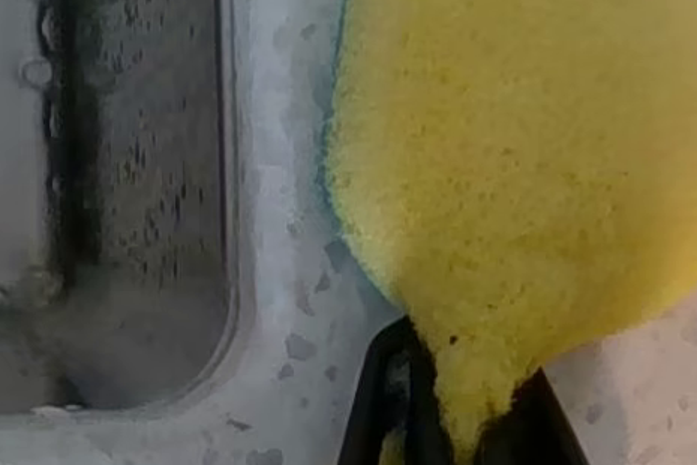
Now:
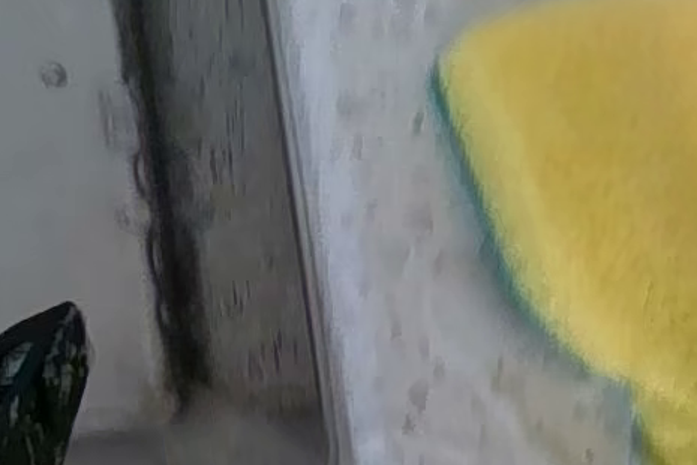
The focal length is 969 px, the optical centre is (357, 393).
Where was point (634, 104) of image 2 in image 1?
out of view
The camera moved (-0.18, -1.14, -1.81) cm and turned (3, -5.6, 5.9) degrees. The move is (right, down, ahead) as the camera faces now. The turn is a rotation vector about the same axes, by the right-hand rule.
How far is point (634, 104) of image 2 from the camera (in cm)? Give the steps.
Match in image 1: out of view, so can't triangulate
Estimated depth ≈ 13.7 cm
